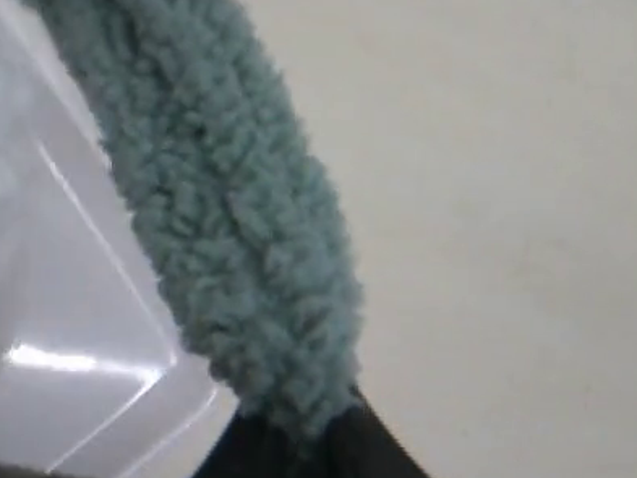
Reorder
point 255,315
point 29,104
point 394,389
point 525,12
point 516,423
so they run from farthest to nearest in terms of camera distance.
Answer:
point 525,12
point 516,423
point 394,389
point 29,104
point 255,315

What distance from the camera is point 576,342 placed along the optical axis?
39.1 cm

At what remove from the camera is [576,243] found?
1.316 ft

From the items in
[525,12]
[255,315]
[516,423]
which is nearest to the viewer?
[255,315]

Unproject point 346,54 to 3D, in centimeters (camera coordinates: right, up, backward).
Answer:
(1.1, 7.8, -34.2)

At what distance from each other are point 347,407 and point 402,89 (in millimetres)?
267

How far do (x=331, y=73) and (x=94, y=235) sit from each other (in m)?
0.126

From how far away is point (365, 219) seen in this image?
33.5 cm

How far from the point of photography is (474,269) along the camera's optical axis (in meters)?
0.363

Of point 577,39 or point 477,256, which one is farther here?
point 577,39

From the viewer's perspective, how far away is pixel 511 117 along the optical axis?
0.390 metres

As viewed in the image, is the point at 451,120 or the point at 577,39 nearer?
the point at 451,120

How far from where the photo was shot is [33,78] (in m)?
0.264

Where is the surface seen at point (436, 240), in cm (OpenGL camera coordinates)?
(5.2, -0.1, -35.4)

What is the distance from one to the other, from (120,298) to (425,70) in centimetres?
17.8

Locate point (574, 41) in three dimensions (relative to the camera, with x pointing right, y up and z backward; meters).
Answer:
(0.130, 0.101, -0.423)

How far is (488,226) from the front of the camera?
372mm

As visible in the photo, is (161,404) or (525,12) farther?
(525,12)

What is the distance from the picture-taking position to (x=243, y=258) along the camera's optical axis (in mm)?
110

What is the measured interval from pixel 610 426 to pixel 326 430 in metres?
0.333

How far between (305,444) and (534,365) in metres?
0.289

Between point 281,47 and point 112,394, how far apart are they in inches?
6.01

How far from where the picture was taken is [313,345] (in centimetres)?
10.9
